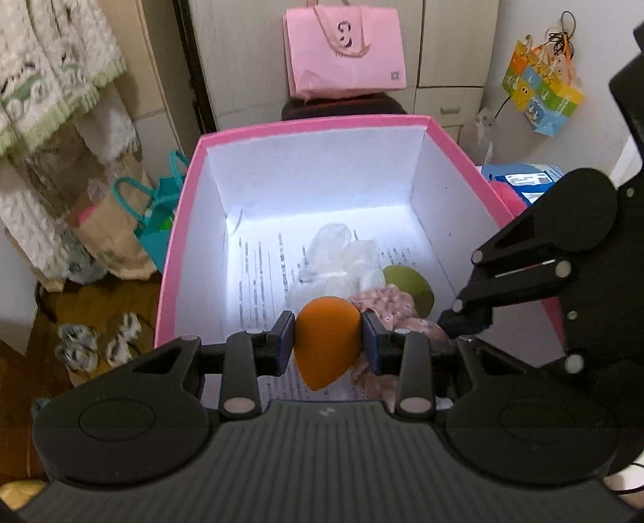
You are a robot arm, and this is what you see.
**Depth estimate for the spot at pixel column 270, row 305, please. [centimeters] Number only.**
24.8

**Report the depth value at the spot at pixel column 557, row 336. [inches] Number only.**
4.9

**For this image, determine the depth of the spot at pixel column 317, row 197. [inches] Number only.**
11.8

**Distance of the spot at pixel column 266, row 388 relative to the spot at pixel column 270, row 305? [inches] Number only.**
2.8

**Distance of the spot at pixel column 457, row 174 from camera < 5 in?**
no

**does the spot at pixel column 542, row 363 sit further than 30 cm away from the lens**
no

